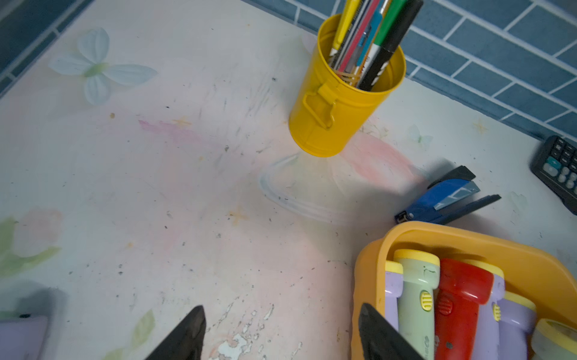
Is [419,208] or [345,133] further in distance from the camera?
[419,208]

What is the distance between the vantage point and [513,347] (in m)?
0.23

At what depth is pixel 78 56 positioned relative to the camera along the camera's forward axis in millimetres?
261

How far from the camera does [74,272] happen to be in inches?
7.69

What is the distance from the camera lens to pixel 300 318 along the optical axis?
22.5 centimetres

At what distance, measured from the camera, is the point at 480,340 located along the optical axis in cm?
20.9

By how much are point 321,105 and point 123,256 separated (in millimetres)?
252

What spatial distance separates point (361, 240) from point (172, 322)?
0.23m

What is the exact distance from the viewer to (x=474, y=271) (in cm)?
21.7

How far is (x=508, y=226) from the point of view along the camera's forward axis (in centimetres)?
32.7

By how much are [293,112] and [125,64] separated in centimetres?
23.4

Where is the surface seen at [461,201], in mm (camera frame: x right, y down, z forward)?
(270, 13, 303)

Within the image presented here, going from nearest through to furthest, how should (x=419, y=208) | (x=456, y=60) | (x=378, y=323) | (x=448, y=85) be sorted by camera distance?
(x=378, y=323)
(x=419, y=208)
(x=456, y=60)
(x=448, y=85)

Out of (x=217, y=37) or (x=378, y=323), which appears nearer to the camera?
(x=378, y=323)

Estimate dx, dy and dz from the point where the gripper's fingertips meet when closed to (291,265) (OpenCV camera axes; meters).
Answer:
(0.011, 0.030, 0.144)

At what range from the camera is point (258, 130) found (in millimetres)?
284

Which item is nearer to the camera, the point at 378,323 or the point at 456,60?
the point at 378,323

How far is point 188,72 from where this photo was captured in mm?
292

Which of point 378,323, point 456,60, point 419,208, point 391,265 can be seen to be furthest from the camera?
point 456,60

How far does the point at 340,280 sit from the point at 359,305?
1.84 inches

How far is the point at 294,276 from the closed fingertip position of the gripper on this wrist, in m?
0.15

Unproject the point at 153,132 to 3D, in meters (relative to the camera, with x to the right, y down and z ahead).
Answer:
(-0.159, -0.070, 0.250)

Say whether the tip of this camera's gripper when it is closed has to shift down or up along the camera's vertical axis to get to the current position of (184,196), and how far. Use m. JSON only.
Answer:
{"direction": "up", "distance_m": 0.046}

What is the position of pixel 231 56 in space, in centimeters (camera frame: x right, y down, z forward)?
(-7.9, -20.0, 31.6)

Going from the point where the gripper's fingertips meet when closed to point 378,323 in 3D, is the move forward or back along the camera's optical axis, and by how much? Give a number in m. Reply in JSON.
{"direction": "back", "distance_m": 0.018}

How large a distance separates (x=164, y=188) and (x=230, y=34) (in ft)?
0.86

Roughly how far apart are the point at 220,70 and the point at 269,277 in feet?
0.93
